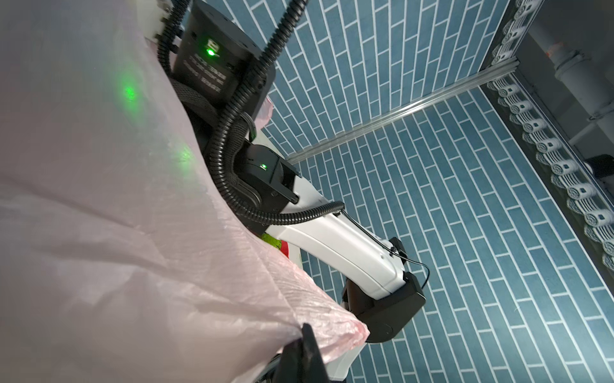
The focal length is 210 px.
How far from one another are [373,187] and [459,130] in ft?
1.229

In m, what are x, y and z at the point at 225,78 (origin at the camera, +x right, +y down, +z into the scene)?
(-0.055, -0.092, 0.161)

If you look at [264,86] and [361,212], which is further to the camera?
[361,212]

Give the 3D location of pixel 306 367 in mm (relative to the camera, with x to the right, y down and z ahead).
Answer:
(3, 46, 68)

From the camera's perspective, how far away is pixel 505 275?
66.5 centimetres

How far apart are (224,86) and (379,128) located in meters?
0.932

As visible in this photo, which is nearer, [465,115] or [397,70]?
[397,70]

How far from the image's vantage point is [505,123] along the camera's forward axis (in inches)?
30.41

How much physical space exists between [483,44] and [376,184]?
1.782 feet

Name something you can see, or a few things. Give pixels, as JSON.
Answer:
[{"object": "film", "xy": [99, 199]}]

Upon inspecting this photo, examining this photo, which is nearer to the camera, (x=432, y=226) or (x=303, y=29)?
(x=303, y=29)

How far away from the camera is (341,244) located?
249 mm

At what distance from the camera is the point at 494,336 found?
637 millimetres

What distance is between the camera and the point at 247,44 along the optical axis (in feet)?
0.540

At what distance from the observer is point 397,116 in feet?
3.055

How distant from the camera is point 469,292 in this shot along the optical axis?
0.688 metres

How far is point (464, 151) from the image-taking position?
80.2 cm

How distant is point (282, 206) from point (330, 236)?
6.8cm
